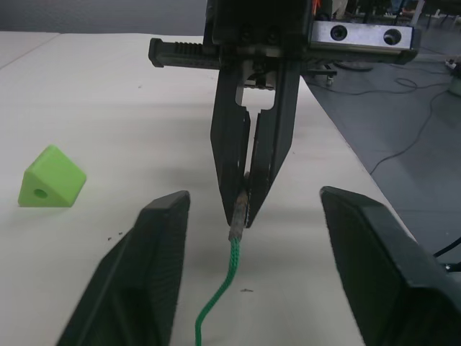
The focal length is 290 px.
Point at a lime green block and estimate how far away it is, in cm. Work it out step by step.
Pixel: (50, 179)
Edges: (28, 167), (71, 205)
Apparent size = √((71 - 28)² + (205 - 167)²) = 57 px
Real size ≈ 3.3 cm
Depth = focal length · real size / apparent size = 290 · 3.3 / 57 = 16.8 cm
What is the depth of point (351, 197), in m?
0.082
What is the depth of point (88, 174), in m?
0.202
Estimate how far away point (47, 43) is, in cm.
47.3
